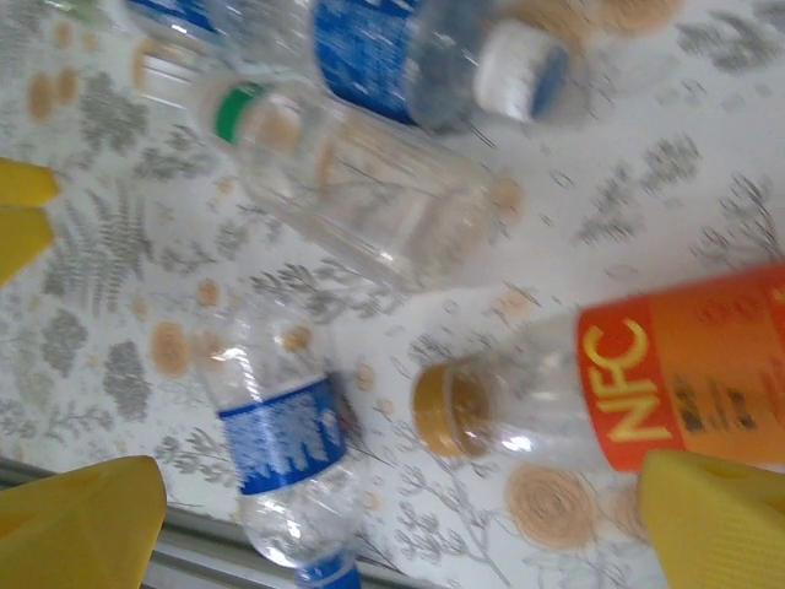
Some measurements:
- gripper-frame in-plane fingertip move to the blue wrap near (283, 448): 5.2 cm to the left and 8.4 cm down
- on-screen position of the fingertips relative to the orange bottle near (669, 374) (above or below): below
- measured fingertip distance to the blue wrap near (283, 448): 13.9 cm
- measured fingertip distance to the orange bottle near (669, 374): 8.6 cm
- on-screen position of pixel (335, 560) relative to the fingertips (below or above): below
